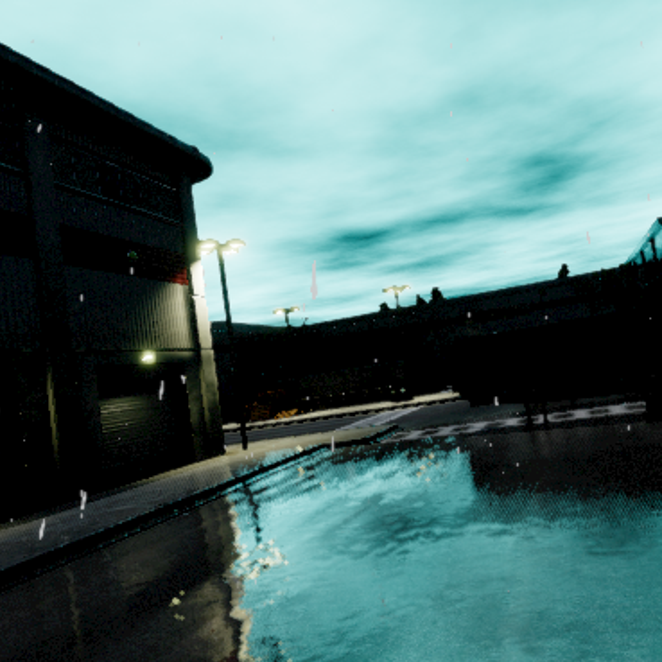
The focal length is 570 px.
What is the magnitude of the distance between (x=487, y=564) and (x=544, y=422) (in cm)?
1509

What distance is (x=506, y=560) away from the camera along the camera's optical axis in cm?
750

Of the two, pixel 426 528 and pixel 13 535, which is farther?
pixel 13 535

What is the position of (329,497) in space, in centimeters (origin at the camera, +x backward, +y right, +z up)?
(-1406, 5, -407)

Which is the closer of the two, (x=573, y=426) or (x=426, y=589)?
(x=426, y=589)

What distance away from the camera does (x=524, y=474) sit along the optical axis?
498 inches

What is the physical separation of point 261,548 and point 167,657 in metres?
3.96

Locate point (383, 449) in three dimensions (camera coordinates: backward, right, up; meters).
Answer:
(-21.51, 2.08, -4.48)

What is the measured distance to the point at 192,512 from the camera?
50.6ft

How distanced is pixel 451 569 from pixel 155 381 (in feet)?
63.7

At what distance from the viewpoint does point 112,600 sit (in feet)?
30.2

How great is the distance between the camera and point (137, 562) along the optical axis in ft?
36.8

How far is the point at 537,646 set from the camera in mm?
5146

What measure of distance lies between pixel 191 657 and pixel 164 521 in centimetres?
864

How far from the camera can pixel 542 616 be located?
572cm

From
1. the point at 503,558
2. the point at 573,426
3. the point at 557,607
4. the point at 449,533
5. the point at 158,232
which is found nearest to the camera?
the point at 557,607

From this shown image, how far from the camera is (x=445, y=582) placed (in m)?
7.19

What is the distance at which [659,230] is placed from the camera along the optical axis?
216 feet

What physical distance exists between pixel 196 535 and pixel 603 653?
9.47m

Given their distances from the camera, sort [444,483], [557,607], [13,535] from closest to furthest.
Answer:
[557,607], [444,483], [13,535]

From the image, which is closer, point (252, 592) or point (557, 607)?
point (557, 607)

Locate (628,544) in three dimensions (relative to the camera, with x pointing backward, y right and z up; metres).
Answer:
(-7.19, 3.99, -2.86)

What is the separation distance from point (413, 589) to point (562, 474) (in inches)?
246
